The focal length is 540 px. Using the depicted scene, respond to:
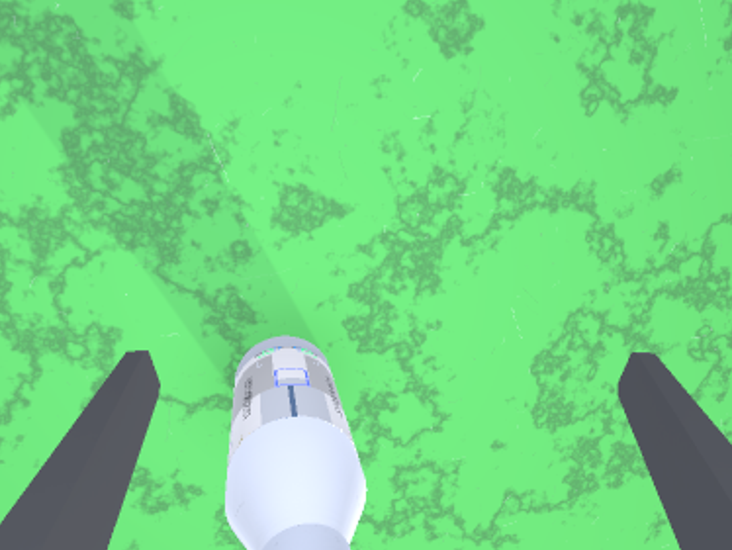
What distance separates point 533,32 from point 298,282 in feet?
0.57

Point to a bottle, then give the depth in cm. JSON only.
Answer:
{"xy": [294, 486], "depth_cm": 17.6}

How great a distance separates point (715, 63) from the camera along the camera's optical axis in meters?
0.30

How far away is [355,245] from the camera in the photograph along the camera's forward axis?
0.28m

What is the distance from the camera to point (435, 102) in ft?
0.90

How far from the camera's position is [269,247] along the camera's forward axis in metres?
0.28

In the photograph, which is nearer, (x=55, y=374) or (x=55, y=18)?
(x=55, y=18)

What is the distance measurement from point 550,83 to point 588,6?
40mm

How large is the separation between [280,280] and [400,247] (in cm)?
6.6

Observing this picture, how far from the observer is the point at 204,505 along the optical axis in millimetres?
304

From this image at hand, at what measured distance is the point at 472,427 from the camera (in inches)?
12.85

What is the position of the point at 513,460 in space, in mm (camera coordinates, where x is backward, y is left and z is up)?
(-339, -94, -119)

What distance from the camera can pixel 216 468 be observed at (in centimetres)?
30.0

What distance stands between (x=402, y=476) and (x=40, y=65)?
0.28m

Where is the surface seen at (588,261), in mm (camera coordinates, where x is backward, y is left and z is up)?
(-314, -129, 8)

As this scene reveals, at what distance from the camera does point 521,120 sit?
0.936 ft
